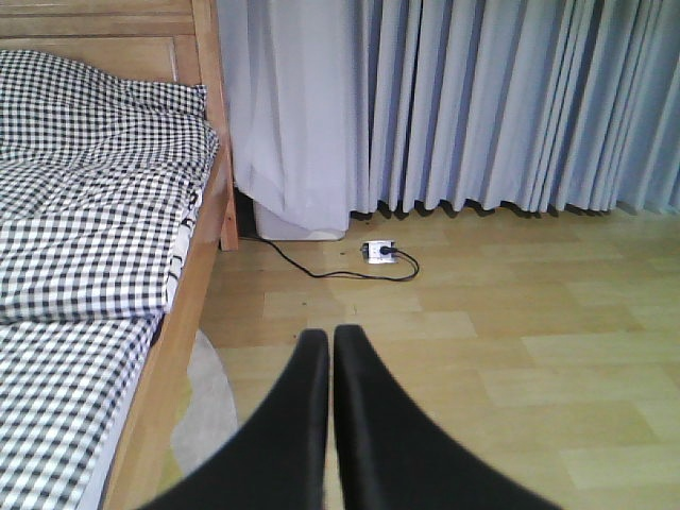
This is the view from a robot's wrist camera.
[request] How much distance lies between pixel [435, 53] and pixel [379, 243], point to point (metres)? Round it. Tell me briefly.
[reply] Roughly 0.7 m in a straight line.
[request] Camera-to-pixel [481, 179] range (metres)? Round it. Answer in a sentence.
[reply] Its depth is about 2.1 m.
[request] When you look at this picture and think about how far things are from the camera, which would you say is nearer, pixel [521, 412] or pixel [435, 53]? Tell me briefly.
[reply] Pixel [521, 412], I think.
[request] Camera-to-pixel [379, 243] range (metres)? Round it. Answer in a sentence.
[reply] I'd estimate 1.9 m.
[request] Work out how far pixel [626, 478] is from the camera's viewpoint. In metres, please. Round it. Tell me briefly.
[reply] Close to 1.1 m.
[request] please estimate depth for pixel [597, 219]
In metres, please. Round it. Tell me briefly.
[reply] 2.2 m or so.
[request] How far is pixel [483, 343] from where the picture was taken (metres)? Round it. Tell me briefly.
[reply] Looks like 1.5 m.
